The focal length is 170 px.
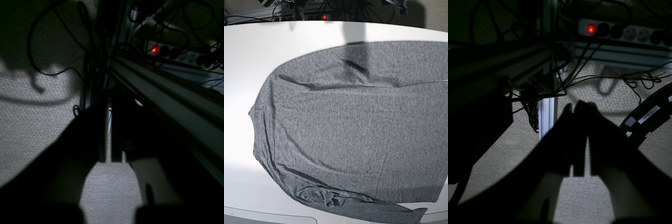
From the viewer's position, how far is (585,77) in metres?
0.721

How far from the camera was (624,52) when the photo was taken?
0.610 meters

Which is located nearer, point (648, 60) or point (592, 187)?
point (648, 60)

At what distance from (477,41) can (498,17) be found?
148mm

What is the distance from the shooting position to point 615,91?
731 millimetres

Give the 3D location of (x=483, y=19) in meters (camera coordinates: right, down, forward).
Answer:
(-0.311, -0.386, 0.759)

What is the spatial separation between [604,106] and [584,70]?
0.194 meters

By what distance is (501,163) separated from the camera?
3.420 feet

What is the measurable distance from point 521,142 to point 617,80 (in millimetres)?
594

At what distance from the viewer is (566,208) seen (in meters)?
1.033

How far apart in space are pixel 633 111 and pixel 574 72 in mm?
322

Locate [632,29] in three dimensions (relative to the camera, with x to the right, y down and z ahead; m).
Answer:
(0.260, -0.300, 0.583)

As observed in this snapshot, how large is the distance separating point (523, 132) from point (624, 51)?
628 millimetres

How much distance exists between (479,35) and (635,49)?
0.657 meters

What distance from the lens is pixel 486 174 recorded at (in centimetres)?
110.2

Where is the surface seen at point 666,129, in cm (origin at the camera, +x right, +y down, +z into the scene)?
(49.7, 8.2, 73.0)

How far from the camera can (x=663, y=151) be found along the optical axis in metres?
0.785

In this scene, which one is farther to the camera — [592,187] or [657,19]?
[592,187]

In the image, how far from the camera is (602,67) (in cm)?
68.9

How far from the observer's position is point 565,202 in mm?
1012
